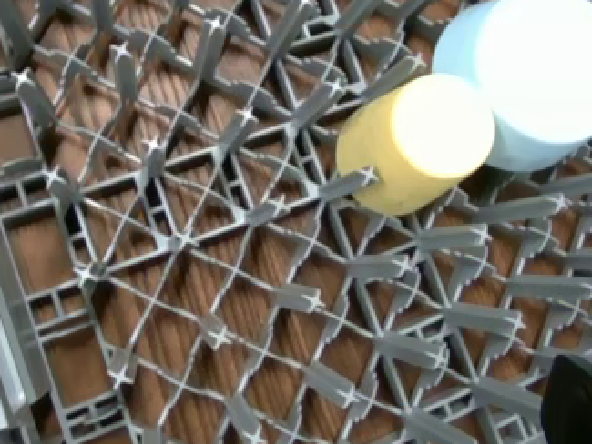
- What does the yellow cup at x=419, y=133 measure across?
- My estimate is 2.7 inches.
